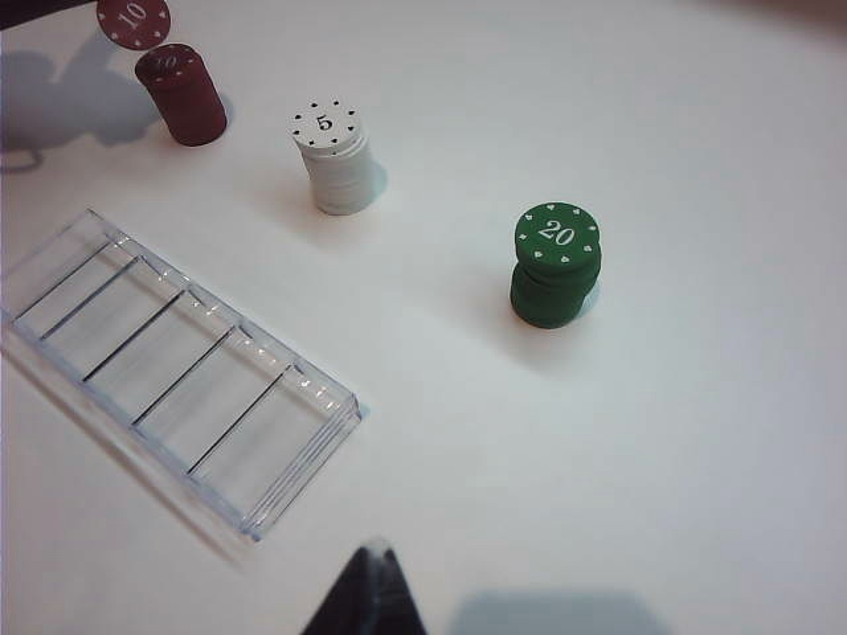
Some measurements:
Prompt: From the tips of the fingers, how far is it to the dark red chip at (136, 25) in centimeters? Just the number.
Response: 36.9

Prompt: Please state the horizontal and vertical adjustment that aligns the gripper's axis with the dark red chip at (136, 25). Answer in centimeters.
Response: left 17.0 and up 4.2

